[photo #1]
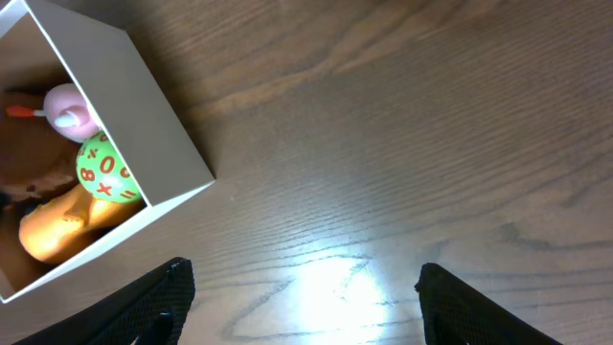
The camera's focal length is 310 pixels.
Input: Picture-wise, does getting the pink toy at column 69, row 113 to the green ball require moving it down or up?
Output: Down
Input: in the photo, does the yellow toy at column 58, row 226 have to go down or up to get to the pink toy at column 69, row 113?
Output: Up
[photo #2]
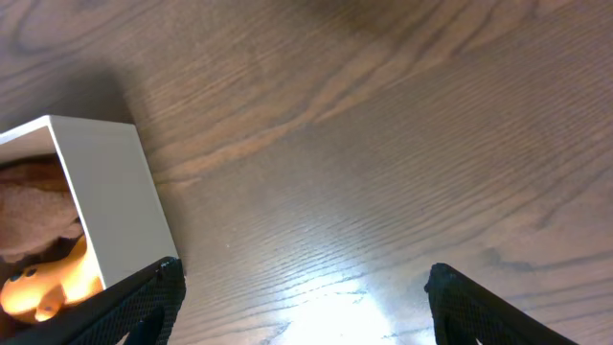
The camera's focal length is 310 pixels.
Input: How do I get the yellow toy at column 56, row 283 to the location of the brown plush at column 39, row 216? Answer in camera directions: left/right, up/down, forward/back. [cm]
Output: 1.9cm to the left, 6.7cm up and 0.3cm forward
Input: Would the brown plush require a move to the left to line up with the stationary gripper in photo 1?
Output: No
